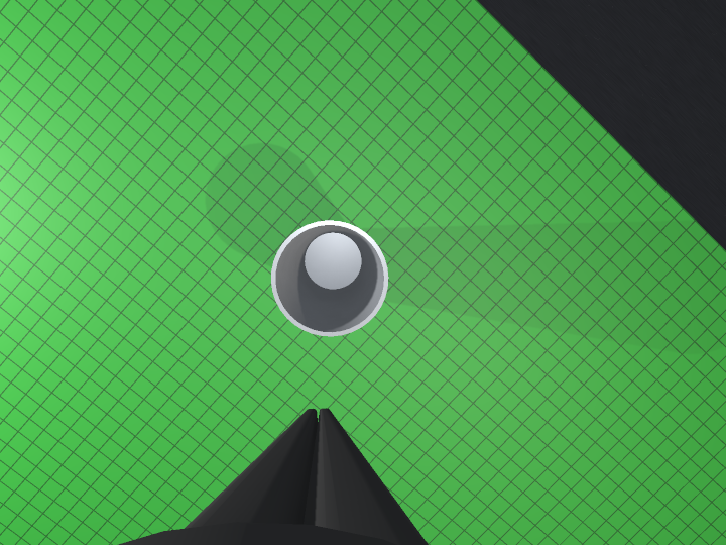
* **the cup @ (330,278) from gripper fingertips (centimeters):** 32
* **point (475,98) offset left or right of the jaws (centimeters; count right as positive):** 12
* **point (411,344) horizontal side vs hand:** right
